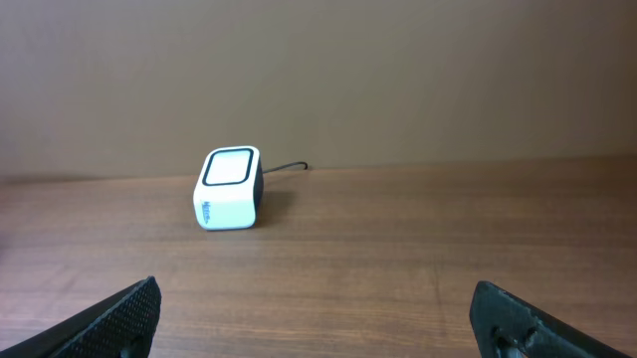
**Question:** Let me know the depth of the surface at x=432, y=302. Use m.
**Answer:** 0.317 m

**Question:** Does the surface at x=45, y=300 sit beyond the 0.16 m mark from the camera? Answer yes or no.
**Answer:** yes

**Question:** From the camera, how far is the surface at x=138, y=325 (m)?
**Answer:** 0.083 m

